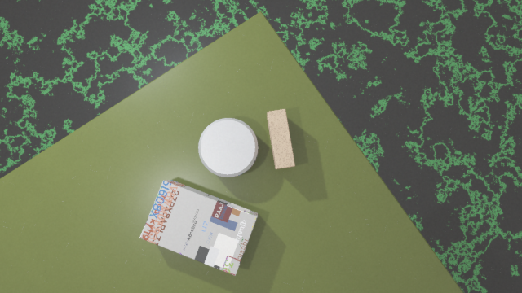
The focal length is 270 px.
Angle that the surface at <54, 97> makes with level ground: 0 degrees
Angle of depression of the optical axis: 84 degrees
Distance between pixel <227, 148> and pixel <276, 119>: 8 cm
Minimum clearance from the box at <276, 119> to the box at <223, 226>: 7 cm
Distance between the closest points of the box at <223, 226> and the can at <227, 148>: 3 cm
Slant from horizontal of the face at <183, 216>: 0 degrees
